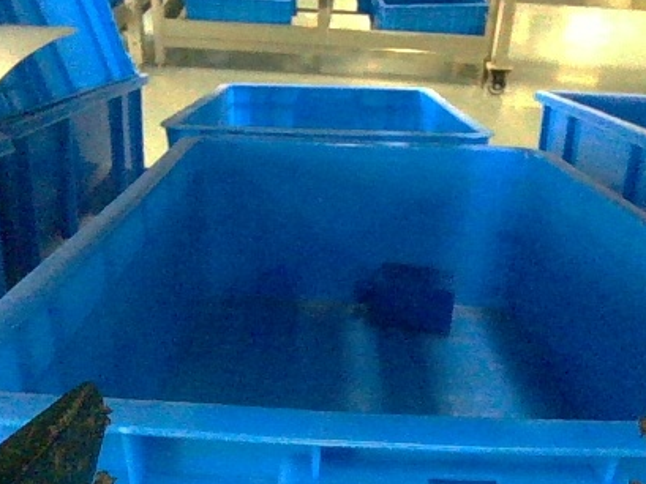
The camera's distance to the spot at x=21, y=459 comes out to 77 mm.
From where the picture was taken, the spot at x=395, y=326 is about 571 mm away.
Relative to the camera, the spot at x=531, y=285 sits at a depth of 539 mm.
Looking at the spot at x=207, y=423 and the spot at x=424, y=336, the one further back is the spot at x=424, y=336.
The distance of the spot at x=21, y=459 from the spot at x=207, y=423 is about 93 mm.
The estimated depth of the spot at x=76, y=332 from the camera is 276 mm.
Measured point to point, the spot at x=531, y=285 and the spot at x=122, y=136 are 604 mm apart.
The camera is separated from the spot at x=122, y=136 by 891 mm.
